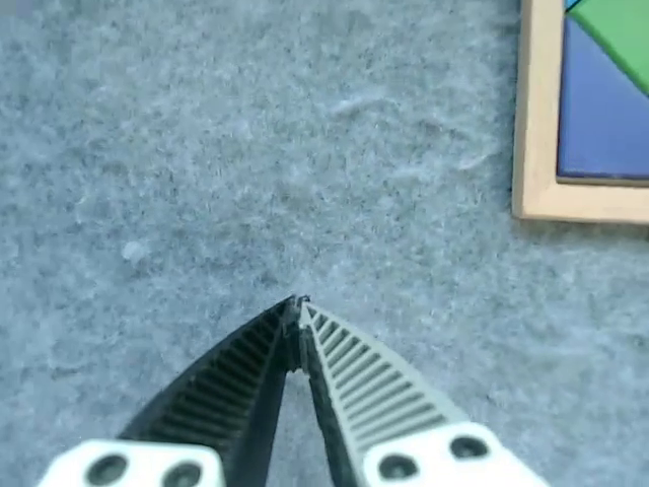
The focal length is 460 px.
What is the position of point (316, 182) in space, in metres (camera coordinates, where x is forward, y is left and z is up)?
(0.146, 0.003, 0.020)

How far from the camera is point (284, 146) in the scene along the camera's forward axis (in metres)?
0.15

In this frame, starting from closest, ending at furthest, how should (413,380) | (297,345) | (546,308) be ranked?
(413,380), (297,345), (546,308)

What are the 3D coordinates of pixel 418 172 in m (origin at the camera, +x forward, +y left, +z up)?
(0.146, -0.030, 0.023)

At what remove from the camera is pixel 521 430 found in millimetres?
141

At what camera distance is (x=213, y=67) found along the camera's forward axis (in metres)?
0.15

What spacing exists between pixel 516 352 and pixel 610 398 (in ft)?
0.10

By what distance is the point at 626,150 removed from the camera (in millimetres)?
135

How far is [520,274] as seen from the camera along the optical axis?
0.14 metres

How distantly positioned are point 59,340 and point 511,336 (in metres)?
0.14

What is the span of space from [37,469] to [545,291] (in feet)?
0.56

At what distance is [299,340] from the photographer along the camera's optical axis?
12.1cm

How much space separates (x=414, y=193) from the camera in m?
0.14

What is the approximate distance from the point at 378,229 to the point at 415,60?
0.06 metres

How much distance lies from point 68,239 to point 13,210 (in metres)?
0.02

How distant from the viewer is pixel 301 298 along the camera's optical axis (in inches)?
5.29

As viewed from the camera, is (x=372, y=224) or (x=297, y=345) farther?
(x=372, y=224)

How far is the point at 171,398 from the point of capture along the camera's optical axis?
87 millimetres

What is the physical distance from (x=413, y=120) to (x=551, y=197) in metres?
0.05

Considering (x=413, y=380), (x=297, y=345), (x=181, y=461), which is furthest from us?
(x=297, y=345)

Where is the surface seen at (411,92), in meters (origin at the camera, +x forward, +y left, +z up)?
(0.147, -0.028, 0.049)

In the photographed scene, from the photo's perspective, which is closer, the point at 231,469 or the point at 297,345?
the point at 231,469

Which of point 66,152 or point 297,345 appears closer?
point 297,345
